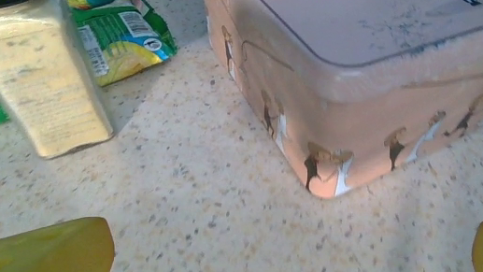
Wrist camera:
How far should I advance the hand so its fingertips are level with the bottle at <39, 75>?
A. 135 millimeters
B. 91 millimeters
B
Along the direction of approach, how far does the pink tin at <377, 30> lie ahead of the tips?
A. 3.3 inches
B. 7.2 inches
A
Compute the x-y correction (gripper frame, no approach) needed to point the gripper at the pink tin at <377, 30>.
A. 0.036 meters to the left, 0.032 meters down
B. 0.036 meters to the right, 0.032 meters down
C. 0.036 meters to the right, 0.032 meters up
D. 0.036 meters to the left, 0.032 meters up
C
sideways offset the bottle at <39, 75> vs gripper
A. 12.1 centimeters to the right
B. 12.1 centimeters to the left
B
